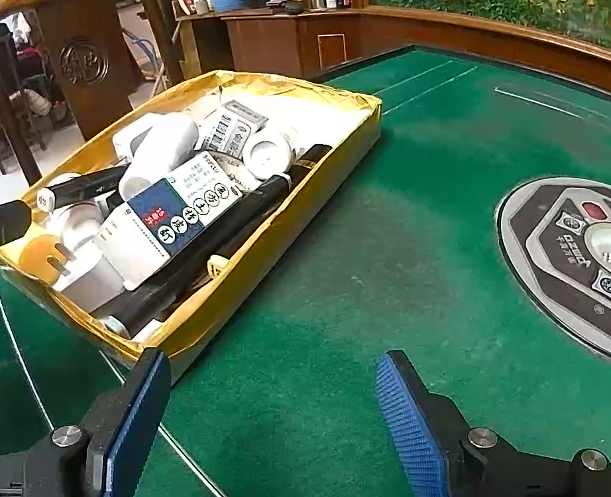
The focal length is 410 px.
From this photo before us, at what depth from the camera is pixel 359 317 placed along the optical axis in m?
0.205

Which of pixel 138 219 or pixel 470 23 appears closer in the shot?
pixel 138 219

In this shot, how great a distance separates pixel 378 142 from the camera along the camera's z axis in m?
0.358

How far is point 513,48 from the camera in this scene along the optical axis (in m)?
1.077

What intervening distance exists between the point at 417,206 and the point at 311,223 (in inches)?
2.99

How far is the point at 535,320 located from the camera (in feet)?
0.633

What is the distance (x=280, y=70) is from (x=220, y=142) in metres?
1.626

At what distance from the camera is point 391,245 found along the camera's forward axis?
24.8 cm

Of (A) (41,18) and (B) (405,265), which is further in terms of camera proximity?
(A) (41,18)

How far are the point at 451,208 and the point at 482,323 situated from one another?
0.345 feet

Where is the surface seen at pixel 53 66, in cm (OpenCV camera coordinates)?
(-48.7, -36.5, 63.5)

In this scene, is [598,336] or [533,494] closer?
[533,494]

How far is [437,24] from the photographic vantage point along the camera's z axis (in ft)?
4.053

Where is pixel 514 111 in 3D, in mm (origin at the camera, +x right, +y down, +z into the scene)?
(249, -161, 419)

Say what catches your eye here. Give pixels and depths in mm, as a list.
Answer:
- box [257, 254]: 215 mm
- round control panel [609, 267]: 218 mm

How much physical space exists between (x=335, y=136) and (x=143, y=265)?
0.207 metres

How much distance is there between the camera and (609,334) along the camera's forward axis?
17.8 cm

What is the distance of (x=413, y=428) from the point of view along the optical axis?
3.37 inches
